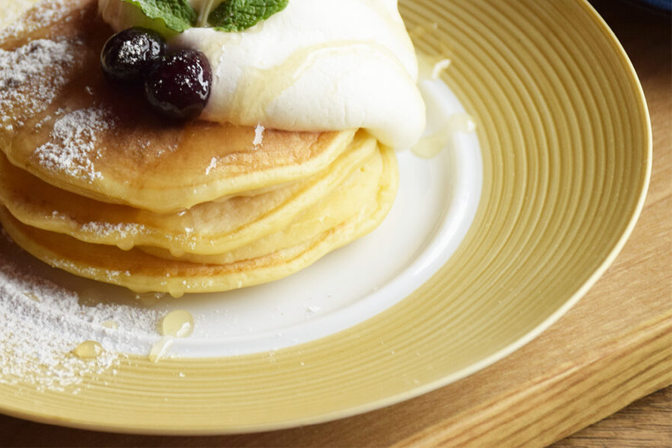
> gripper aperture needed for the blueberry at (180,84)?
1.7cm
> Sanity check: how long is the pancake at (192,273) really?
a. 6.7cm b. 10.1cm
b. 10.1cm
